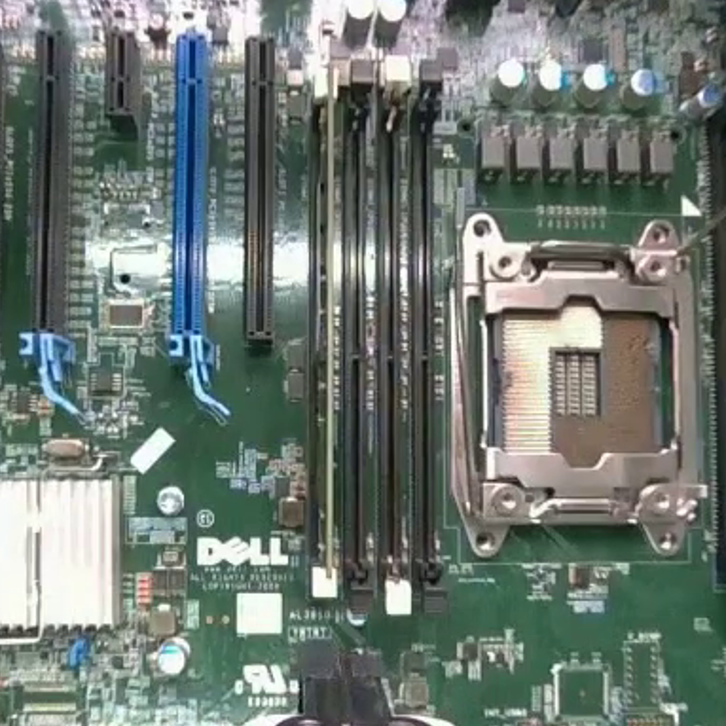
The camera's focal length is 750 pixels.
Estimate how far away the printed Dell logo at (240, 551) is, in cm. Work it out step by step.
Actual size ≈ 2.5 cm
Endpoints: (198, 551), (283, 551)
Apparent size = 283 − 198 = 85 px
Distance = focal length × actual size / apparent size = 750 × 2.5 / 85 = 22.1 cm
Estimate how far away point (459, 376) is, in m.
0.222
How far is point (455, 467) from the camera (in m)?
0.222
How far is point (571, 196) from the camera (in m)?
0.229
